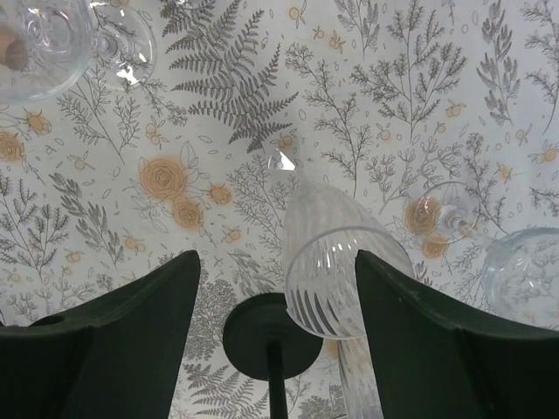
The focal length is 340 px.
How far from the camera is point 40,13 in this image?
0.276 metres

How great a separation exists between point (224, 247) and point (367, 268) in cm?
24.5

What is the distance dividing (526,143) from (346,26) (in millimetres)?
214

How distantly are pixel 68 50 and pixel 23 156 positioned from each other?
10.8cm

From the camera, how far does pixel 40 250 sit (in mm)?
347

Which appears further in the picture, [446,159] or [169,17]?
[446,159]

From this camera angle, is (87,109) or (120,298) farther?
(87,109)

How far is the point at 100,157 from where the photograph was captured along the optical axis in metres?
0.318

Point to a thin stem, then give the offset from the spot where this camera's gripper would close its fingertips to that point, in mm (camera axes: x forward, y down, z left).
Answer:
[277,381], offset (187, 146, 1)

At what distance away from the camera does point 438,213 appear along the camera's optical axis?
0.358m

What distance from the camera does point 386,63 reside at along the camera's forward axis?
304 millimetres

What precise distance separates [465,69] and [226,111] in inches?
8.72

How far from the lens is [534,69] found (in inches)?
12.34

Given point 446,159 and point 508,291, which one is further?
point 446,159

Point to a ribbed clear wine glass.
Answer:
(336, 271)

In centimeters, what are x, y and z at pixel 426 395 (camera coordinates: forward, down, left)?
(7.8, 4.2, -3.4)

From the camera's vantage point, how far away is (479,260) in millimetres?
382

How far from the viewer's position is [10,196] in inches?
12.85

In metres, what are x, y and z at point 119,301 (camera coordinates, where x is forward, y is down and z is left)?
(0.087, 0.023, 0.041)
